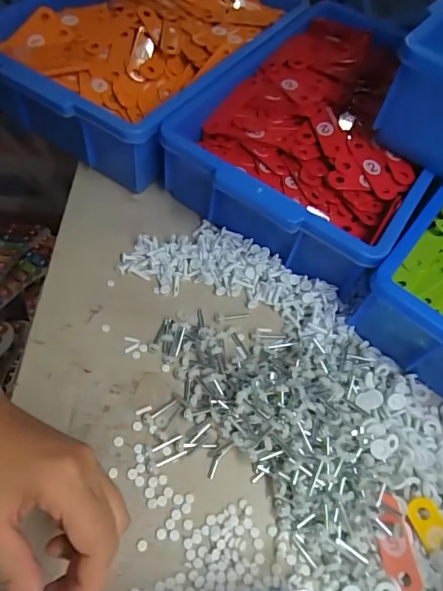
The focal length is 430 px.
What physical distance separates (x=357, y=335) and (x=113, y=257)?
0.257 metres

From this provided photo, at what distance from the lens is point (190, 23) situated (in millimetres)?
506

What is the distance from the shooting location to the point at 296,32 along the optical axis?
53.4cm

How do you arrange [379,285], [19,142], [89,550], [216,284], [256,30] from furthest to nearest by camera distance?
1. [19,142]
2. [256,30]
3. [216,284]
4. [379,285]
5. [89,550]

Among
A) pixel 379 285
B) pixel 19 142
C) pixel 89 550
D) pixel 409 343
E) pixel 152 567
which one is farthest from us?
pixel 19 142

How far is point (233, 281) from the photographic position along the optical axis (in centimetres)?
43.5

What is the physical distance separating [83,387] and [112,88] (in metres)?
0.313

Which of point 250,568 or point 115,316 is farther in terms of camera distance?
point 115,316

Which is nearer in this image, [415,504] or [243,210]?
[415,504]

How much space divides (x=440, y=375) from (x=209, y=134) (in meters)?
0.330

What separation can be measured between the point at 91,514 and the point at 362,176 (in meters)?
0.367

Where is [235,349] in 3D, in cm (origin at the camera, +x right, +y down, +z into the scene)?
(1.3, 5.1, 40.8)

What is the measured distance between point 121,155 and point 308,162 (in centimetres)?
19.0

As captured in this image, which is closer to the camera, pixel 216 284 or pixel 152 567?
pixel 152 567

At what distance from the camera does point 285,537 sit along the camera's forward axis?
12.99 inches

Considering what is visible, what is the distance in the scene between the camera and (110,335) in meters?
0.397

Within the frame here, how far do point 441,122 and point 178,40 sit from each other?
303mm

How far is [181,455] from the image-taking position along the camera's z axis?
35.1cm

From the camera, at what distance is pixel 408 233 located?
14.87 inches

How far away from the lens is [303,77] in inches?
18.88

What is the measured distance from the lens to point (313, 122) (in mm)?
451

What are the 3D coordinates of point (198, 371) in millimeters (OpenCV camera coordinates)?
(-21, 69, 384)

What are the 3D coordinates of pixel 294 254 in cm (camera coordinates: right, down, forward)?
(7.3, -4.0, 42.3)
